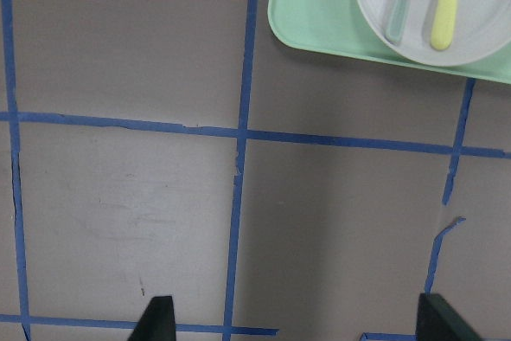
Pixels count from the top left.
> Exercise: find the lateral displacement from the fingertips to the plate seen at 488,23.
21.0 centimetres to the right
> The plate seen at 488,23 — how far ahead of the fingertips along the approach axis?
About 30.0 centimetres
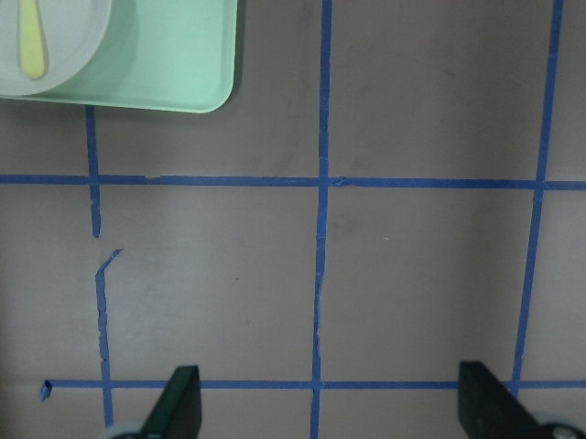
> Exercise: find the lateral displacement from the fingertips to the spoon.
27.4 centimetres to the left
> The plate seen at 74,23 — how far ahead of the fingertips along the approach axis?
About 28.0 centimetres
